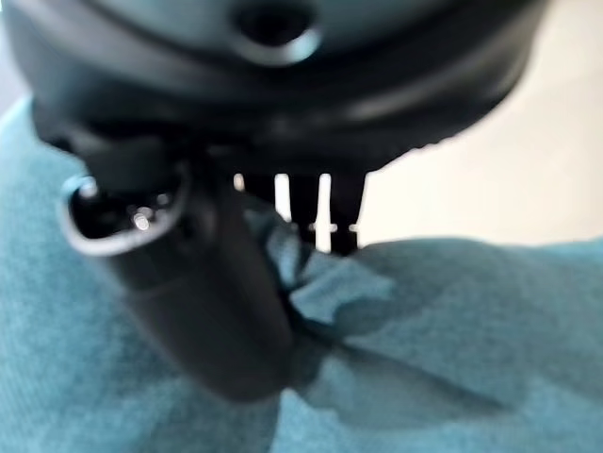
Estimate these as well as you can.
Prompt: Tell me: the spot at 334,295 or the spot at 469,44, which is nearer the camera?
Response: The spot at 469,44.

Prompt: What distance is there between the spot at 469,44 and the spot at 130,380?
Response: 0.103 m.

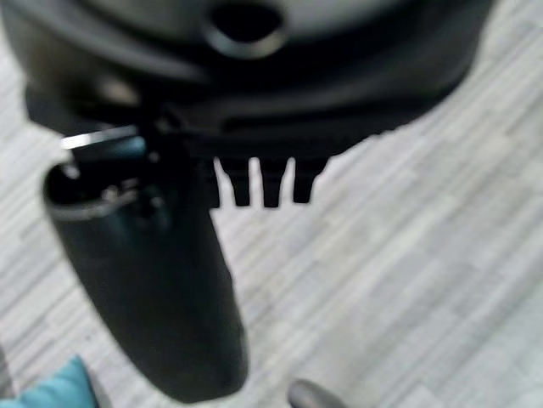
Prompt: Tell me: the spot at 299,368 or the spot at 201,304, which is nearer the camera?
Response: The spot at 201,304.

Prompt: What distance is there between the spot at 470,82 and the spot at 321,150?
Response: 0.924 m.

